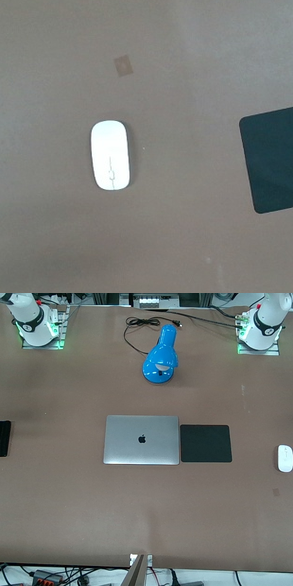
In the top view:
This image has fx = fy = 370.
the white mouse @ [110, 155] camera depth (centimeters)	59.3
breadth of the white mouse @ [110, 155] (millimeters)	61
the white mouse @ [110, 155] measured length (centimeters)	11.4
